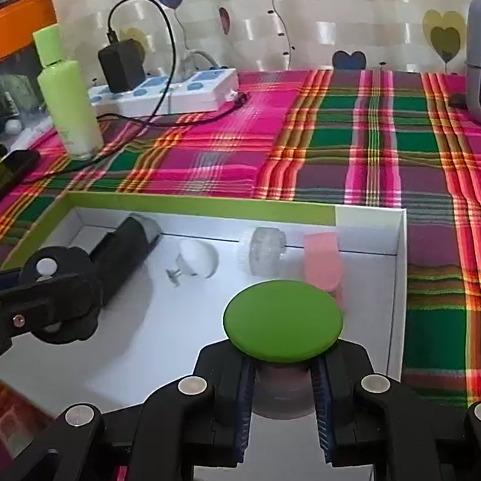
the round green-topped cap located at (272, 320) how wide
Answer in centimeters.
3.2
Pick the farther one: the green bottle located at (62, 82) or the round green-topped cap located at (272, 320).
green bottle
